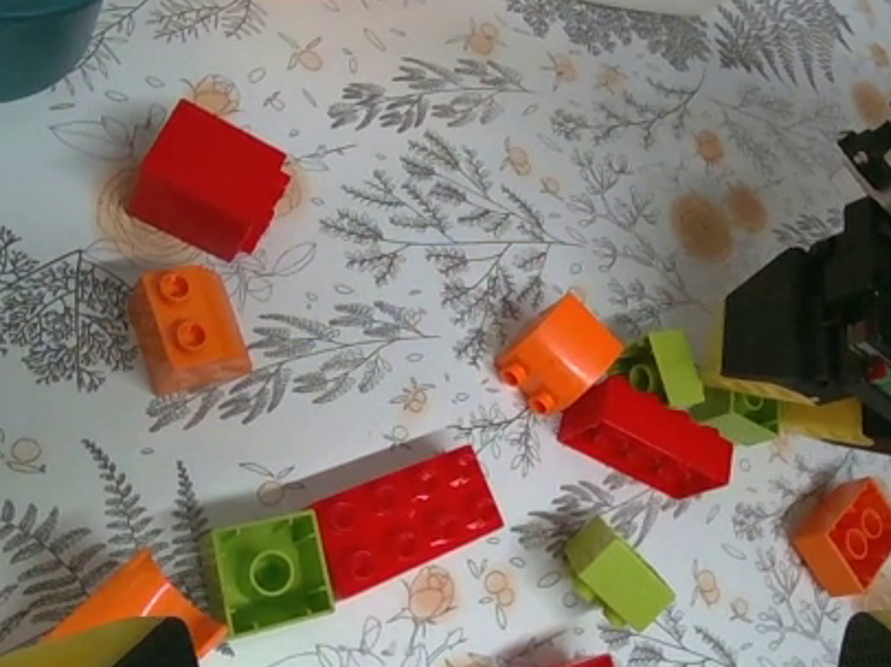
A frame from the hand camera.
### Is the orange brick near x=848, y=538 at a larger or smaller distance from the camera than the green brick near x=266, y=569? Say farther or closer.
farther

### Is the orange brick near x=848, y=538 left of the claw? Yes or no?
no

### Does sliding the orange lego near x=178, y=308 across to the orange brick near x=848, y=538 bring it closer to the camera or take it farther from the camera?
farther

